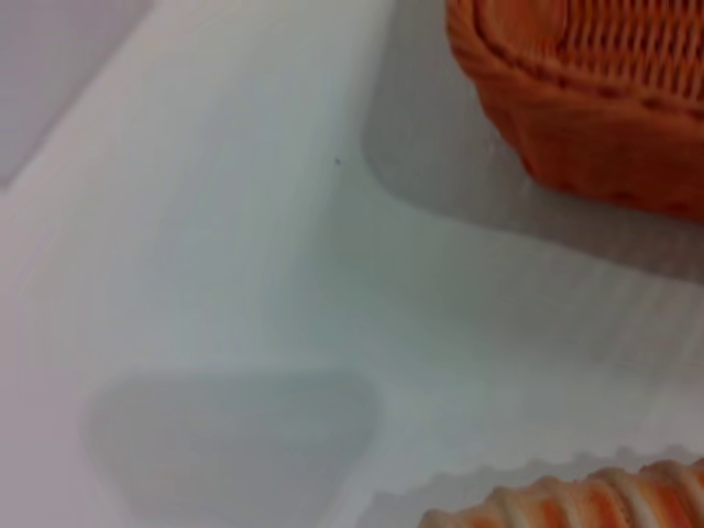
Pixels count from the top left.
which one is more distant the basket @ (594, 122) or the surface at (295, 471)
(A) the basket @ (594, 122)
(B) the surface at (295, 471)
Answer: (B) the surface at (295, 471)
From where the camera is, is the surface at (196, 110) the more distant one compared to the surface at (474, 429)?
(A) No
(B) Yes
Answer: (B) Yes
Looking at this photo, what's the depth of the surface at (624, 182)?
(A) 23 cm
(B) 51 cm
Answer: (A) 23 cm
Depth to the surface at (528, 293), please.
(A) 270 cm
(B) 124 cm
(C) 57 cm
(D) 26 cm
Answer: (D) 26 cm
Can you measure the basket @ (594, 122) to the surface at (528, 293)?
(A) 5 cm
(B) 8 cm
(C) 16 cm
Answer: (B) 8 cm
